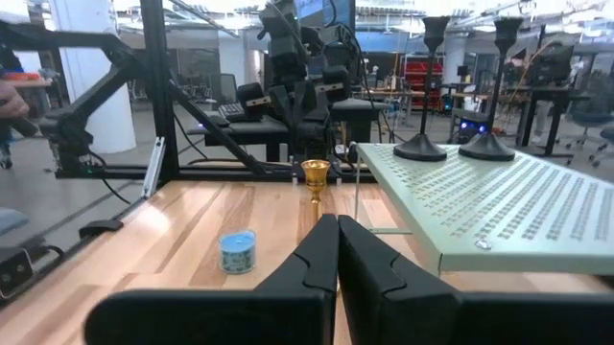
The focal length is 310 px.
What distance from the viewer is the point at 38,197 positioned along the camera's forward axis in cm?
246.7

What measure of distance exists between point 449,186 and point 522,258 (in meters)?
0.123

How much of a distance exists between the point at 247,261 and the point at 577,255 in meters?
0.334

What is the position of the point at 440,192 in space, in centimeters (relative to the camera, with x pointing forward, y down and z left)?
(28.8, 1.7, -12.5)

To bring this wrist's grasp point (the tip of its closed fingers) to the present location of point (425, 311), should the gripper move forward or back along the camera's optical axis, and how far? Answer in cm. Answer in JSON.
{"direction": "back", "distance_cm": 6.9}

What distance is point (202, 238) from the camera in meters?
0.496

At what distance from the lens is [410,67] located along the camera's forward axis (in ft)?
14.111

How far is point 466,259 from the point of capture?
0.602 feet

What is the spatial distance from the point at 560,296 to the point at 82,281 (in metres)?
0.486

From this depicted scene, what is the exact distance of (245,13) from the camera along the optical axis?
3953 mm

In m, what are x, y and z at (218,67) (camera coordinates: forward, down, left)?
(4.159, -1.433, 1.194)

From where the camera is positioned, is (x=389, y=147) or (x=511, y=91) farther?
(x=511, y=91)

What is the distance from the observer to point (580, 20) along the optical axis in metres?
4.013

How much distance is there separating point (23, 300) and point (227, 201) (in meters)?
0.341

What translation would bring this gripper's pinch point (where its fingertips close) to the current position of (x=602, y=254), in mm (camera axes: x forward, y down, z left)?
(81, 32, -173)

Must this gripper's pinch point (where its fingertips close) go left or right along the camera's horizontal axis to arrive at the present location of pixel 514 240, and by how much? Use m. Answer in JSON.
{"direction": "right", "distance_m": 0.127}

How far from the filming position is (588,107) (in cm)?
354.6

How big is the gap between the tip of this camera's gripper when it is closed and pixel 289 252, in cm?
36.6

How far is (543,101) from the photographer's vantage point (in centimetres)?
355.3

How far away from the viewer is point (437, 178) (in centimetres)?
32.5

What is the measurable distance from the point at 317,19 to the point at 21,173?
11.347 feet

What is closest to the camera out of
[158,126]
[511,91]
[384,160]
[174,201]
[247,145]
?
[384,160]

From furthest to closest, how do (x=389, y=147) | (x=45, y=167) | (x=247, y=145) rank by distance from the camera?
1. (x=45, y=167)
2. (x=247, y=145)
3. (x=389, y=147)

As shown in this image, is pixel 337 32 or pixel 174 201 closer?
pixel 174 201

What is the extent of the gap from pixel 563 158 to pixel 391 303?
14.683ft

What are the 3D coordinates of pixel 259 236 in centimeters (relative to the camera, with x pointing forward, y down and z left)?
(50.6, 10.2, 7.7)

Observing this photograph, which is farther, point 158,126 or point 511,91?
point 511,91
